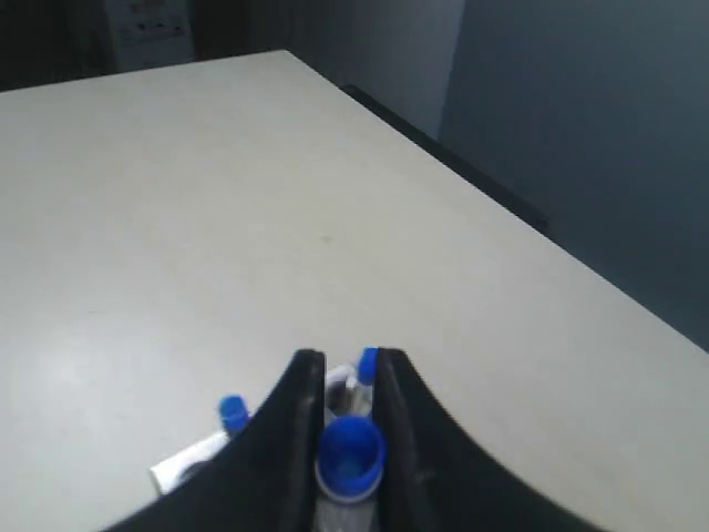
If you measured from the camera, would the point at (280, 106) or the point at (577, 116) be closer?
point at (280, 106)
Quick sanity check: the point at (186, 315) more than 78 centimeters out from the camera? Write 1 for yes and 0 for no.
0
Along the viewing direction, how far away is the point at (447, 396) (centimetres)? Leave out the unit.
39
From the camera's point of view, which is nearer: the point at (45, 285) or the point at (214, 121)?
point at (45, 285)
